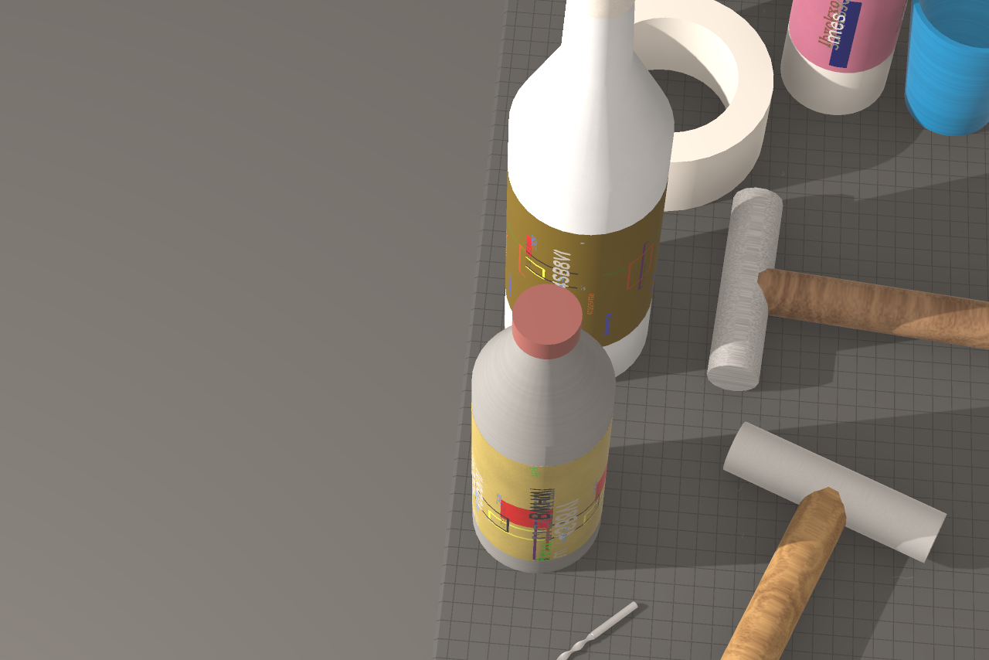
### What depth does the camera see the bottle at <541, 434> at in m? No need to be exact.
The camera is separated from the bottle at <541, 434> by 1.0 m.

### From the camera, how far is the surface at <81, 356> in m? No need to be exact.
The surface at <81, 356> is at a depth of 2.1 m.

### Kindly provide the distance between the surface at <491, 16> and the bottle at <541, 434>. [m] No need to be exact.
distance from the surface at <491, 16> to the bottle at <541, 434> is roughly 1.3 m

### What's the distance from my viewpoint to the surface at <978, 1> in m? No need to be exact.
Looking through the camera, the surface at <978, 1> is about 1.2 m away.

